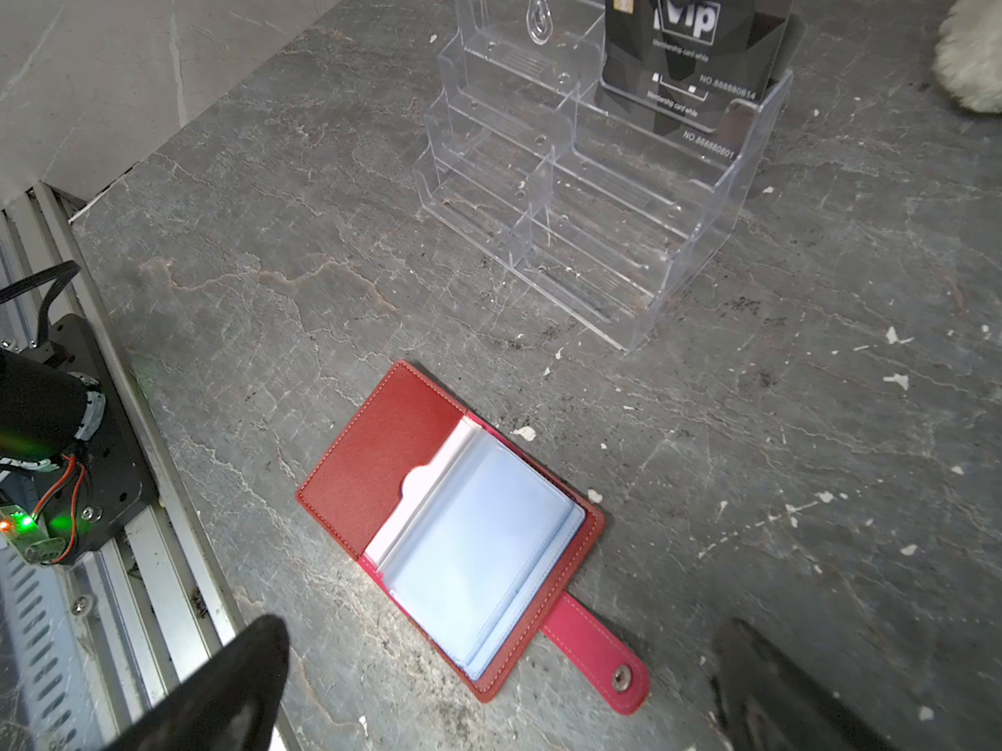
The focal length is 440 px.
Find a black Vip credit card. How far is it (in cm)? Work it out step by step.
Position in the image: (691, 55)
Edge pixels: (603, 66), (771, 66)
Span in the image = 771 − 603 = 168 px
Physical span ≈ 8.1 cm
Depth = focal length × physical span ÷ span in the image = 440 × 8.1 ÷ 168 = 21.2 cm
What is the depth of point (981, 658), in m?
0.185
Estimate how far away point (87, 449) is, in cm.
31.1
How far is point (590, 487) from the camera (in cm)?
24.1
